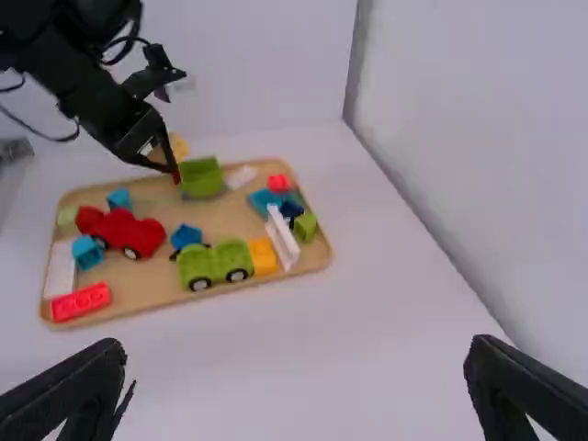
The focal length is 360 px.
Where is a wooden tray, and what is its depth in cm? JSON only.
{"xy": [184, 286], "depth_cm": 45.5}
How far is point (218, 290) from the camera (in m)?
0.465
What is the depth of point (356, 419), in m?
0.369
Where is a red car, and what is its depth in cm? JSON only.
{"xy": [125, 233], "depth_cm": 49.4}
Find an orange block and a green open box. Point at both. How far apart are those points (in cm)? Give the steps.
Orange block: at (263, 255), depth ≈ 49.4 cm
Green open box: at (202, 177), depth ≈ 58.2 cm
Offset in the image plane ≈ 15.9 cm
Depth offset = 58.2 - 49.4 = 8.8 cm
Total distance = sqrt(offset in the image plane^2 + depth offset^2) = sqrt(15.9^2 + 8.8^2) = 18.2 cm
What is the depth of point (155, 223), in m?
0.512
